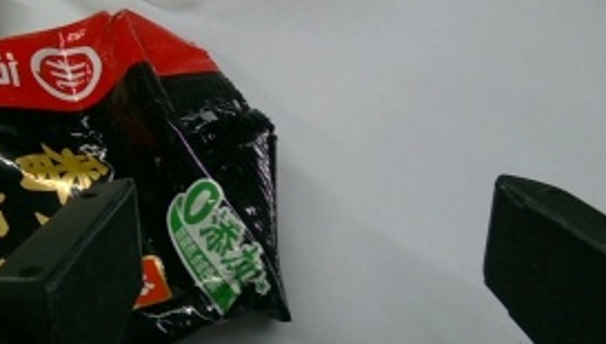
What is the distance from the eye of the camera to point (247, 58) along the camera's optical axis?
231mm

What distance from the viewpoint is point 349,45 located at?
249 millimetres

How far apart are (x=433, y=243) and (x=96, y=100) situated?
128 millimetres

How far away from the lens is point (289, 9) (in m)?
0.266

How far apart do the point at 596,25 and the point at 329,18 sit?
0.159 meters

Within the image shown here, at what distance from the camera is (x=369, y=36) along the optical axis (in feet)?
0.841

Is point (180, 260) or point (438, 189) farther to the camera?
point (438, 189)

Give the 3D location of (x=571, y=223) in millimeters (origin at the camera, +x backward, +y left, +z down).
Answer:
(-81, -43, 8)

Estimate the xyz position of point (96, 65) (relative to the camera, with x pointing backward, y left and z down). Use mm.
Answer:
(-173, 76, -39)

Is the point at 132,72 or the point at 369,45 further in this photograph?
the point at 369,45

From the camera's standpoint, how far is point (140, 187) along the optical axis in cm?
14.1

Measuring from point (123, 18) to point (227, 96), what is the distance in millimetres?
57

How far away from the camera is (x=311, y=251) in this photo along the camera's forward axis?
0.530 feet

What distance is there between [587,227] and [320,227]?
0.098 metres

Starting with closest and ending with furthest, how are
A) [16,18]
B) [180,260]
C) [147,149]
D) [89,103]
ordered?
[180,260]
[147,149]
[89,103]
[16,18]

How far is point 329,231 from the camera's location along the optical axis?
0.551 feet

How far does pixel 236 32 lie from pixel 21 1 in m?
0.116

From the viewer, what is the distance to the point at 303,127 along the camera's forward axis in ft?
0.665

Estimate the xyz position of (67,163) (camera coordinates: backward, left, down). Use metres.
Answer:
(-0.144, 0.073, -0.003)

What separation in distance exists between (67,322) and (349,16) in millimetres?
239

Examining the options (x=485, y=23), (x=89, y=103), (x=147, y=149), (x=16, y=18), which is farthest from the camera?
(x=485, y=23)

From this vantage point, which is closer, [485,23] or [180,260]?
[180,260]

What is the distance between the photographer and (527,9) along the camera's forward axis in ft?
0.971
